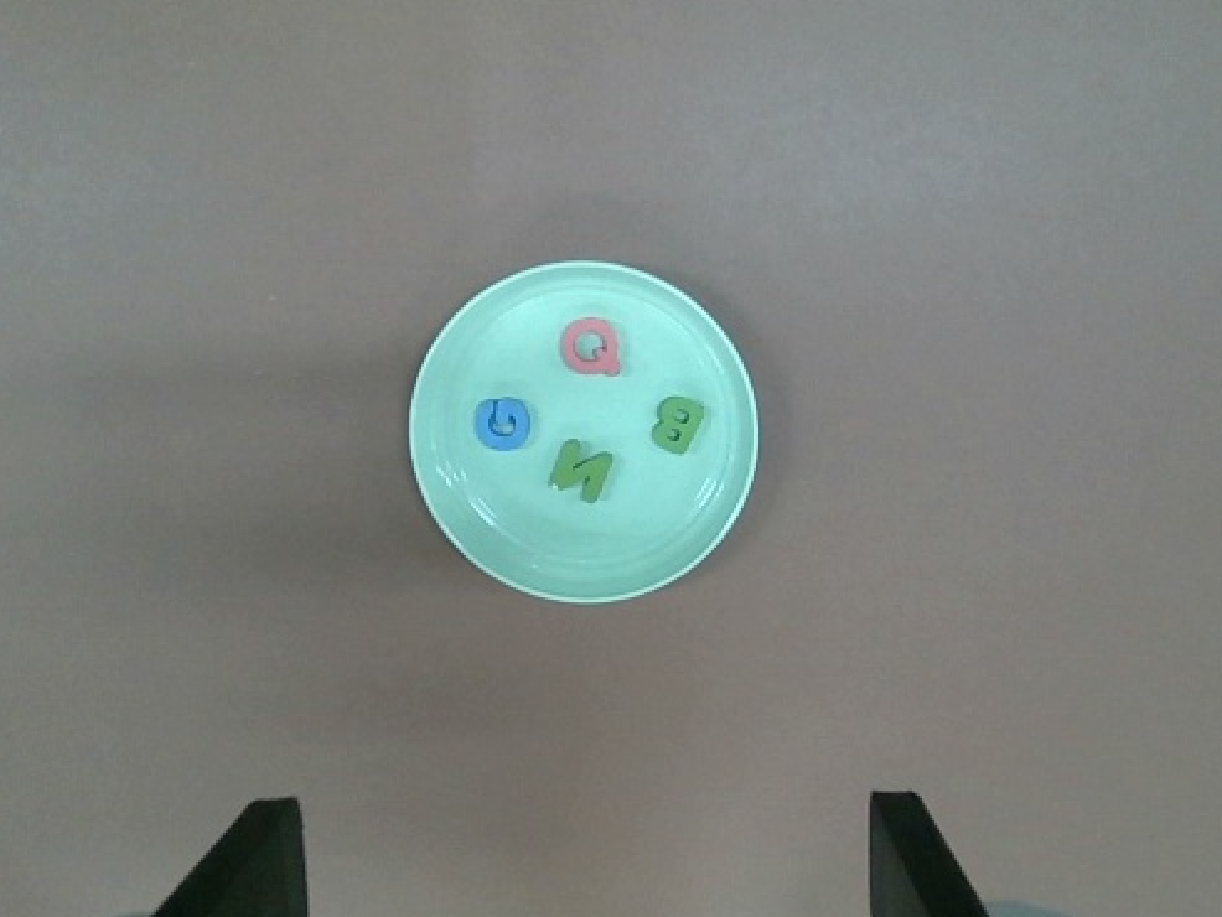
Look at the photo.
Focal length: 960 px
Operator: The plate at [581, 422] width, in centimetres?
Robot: About 19.8 centimetres
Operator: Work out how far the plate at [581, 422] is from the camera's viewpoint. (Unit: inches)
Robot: About 22.3 inches
